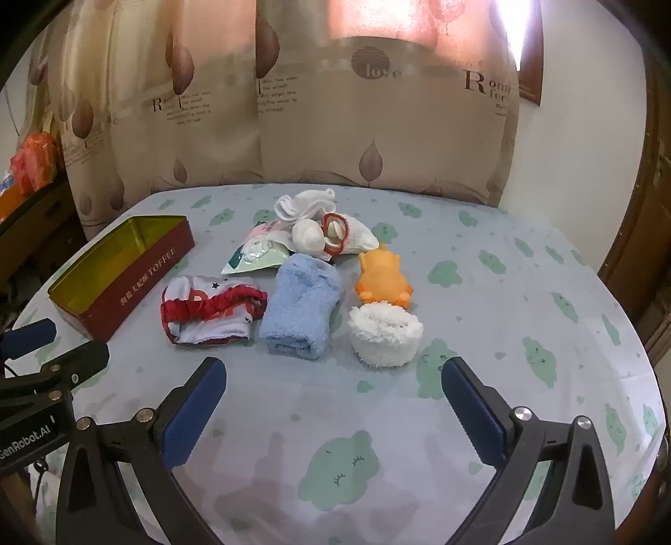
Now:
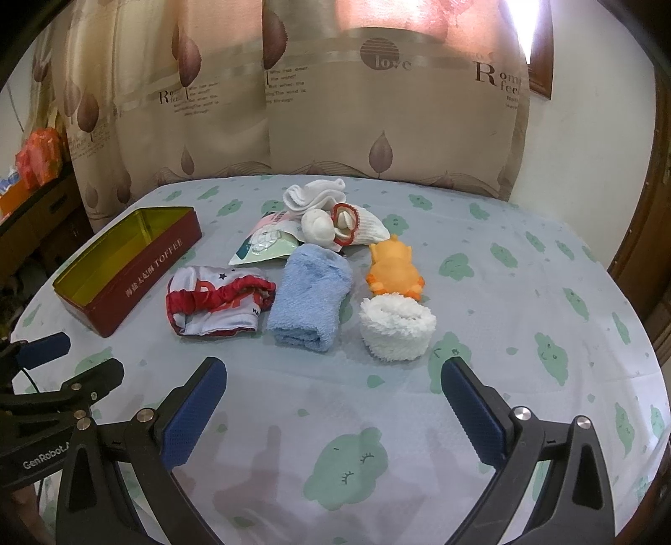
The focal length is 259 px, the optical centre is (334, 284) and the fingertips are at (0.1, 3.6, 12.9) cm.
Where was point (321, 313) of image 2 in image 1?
[311, 322]
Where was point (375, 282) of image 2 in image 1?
[364, 291]
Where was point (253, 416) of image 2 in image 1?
[249, 421]
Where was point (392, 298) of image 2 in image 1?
[381, 307]
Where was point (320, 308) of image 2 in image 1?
[310, 317]
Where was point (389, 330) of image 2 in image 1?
[377, 338]
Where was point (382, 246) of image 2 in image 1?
[371, 255]
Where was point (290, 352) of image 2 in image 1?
[283, 360]
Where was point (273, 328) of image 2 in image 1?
[265, 336]
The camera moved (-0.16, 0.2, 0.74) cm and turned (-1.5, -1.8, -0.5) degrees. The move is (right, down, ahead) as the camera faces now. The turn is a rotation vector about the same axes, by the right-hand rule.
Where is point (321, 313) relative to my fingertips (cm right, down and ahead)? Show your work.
Same point in image 1: (311, 322)
Lens distortion: small
Corrected for the turn = (311, 322) rotated by (1.5, 1.8, 0.5) degrees = (319, 315)
Parallax in x = 319 - 321 = -2 px, too small to triangulate
Depth by eye ≈ 21.1 cm
Right of the camera = (x - centre x) * depth / focal length = (321 - 334) * 21.1 / 259 = -1.1 cm
Down from the camera = (y - centre y) * depth / focal length = (313 - 284) * 21.1 / 259 = 2.4 cm
Offset = (right, down, depth) - fingertips = (-1.1, 2.4, 21.1) - (0.1, 3.6, 12.9) = (-1.2, -1.2, 8.2) cm
Is that point where the fingertips would close? no
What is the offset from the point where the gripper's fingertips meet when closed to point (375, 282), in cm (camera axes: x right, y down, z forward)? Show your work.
Same point in image 1: (364, 291)
Lens distortion: small
Corrected for the turn = (364, 291) rotated by (1.5, 1.8, 0.5) degrees = (372, 285)
Parallax in x = 372 - 375 = -3 px, too small to triangulate
Depth by eye ≈ 24.2 cm
Right of the camera = (x - centre x) * depth / focal length = (375 - 334) * 24.2 / 259 = 3.8 cm
Down from the camera = (y - centre y) * depth / focal length = (282 - 284) * 24.2 / 259 = -0.2 cm
Offset = (right, down, depth) - fingertips = (3.8, -0.2, 24.2) - (0.1, 3.6, 12.9) = (3.7, -3.8, 11.3) cm
Is that point where the fingertips would close? no
